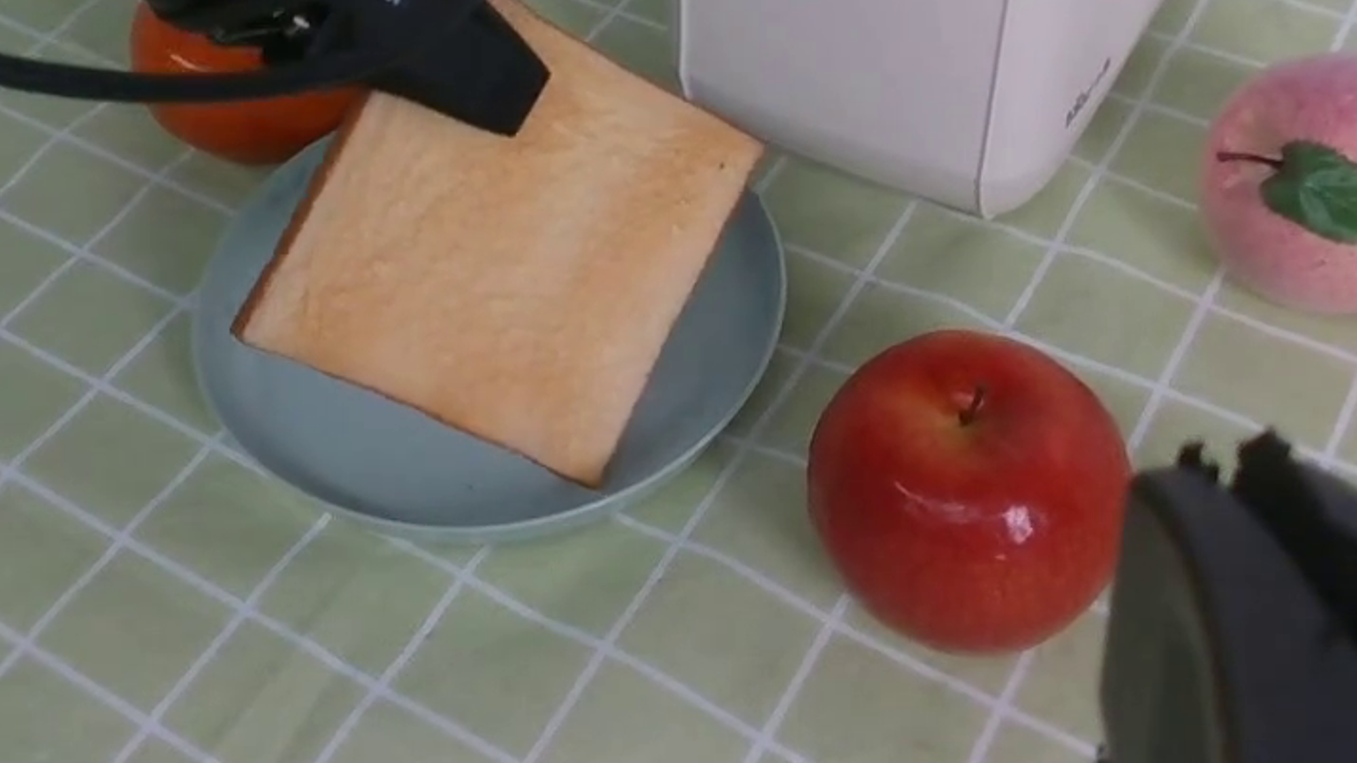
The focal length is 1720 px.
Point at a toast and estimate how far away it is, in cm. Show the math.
Pixel: (479, 283)
Opposite edges: (414, 409), (591, 50)
Size in the image = √((591 - 414)² + (409 - 50)²) = 400 px
Real size ≈ 10.9 cm
Distance = focal length · real size / size in the image = 1720 · 10.9 / 400 = 46.9 cm
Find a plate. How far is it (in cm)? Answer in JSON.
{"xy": [403, 473], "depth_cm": 51.4}
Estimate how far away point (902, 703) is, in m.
0.450
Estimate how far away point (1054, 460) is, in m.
0.415
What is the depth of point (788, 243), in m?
0.569
